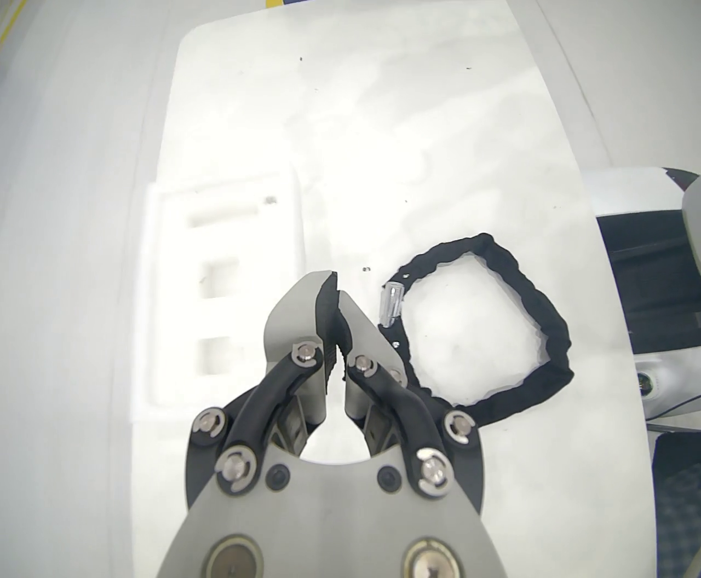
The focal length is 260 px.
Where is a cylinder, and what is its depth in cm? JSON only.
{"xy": [392, 304], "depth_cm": 27.4}
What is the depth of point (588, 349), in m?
0.27
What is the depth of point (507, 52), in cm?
37.5
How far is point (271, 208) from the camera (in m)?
0.32
